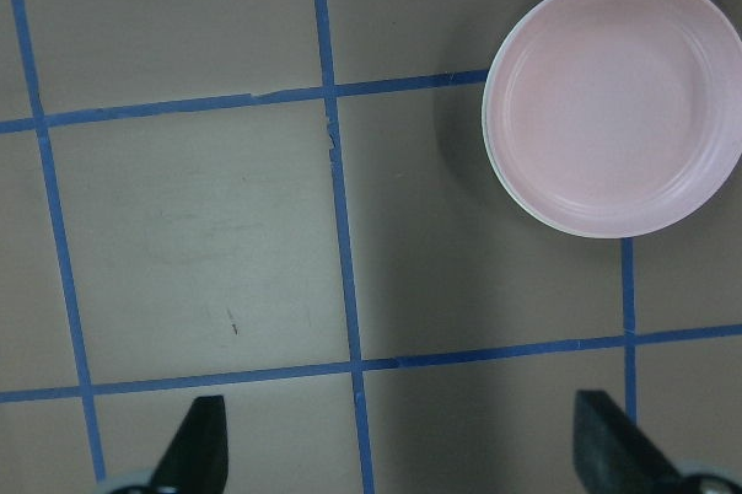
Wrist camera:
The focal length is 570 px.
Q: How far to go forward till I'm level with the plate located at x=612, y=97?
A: 0.320 m
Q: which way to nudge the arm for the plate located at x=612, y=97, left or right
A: right
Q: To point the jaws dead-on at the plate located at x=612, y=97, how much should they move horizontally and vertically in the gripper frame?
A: right: 0.197 m, up: 0.107 m
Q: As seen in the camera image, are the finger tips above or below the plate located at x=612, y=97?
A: below
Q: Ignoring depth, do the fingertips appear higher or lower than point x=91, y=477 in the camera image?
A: higher
